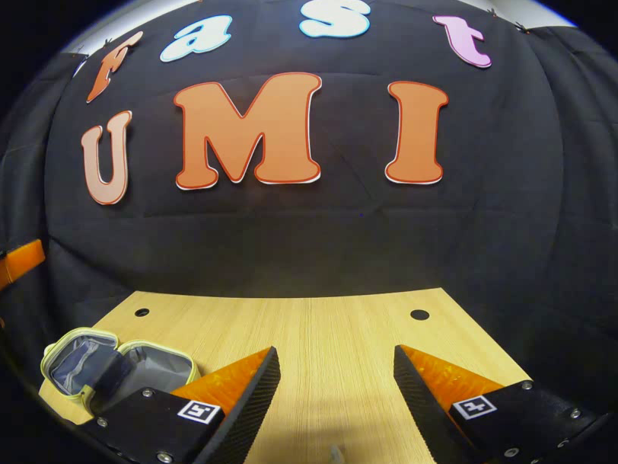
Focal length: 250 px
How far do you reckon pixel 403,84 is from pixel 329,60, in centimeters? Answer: 18.0 centimeters
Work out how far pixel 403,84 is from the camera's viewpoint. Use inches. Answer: 17.0 inches
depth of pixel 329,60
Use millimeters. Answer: 413 millimeters
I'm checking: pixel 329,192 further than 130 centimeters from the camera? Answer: nope
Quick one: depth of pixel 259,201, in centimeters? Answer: 55.0 centimeters
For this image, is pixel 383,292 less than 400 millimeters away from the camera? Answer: nope
